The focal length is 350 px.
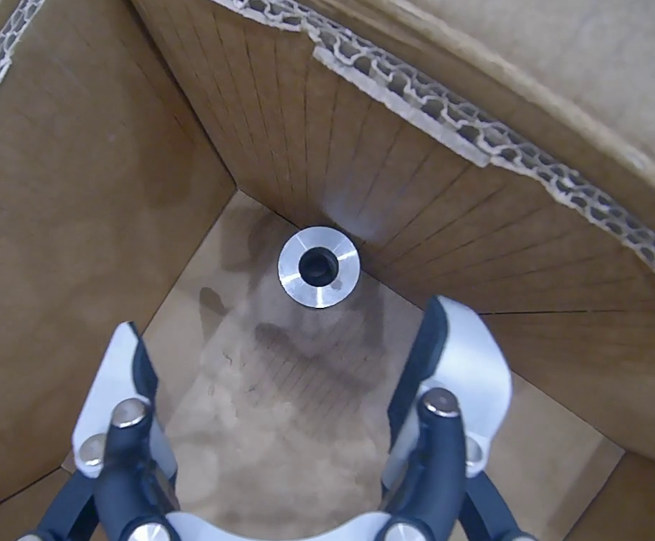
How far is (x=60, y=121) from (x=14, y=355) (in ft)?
0.300

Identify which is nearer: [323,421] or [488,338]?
[488,338]

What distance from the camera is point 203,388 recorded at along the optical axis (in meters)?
0.210

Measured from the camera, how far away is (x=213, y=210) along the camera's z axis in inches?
8.24

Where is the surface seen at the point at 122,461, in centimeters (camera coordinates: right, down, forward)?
(-4.3, 4.0, 6.5)

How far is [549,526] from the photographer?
199mm

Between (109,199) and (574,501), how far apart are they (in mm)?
293

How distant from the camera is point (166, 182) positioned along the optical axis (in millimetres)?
152

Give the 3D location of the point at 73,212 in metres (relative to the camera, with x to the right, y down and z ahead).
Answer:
(-0.087, -0.020, 0.112)

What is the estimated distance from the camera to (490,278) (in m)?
0.120

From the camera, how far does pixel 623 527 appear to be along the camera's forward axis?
17.4cm

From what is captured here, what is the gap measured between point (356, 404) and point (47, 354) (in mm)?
163

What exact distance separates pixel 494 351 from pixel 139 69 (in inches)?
5.27

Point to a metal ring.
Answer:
(340,280)

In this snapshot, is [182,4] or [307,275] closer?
[182,4]

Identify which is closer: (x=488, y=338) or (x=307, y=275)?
(x=488, y=338)

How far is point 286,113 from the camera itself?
0.101m

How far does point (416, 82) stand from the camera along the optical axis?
67 millimetres
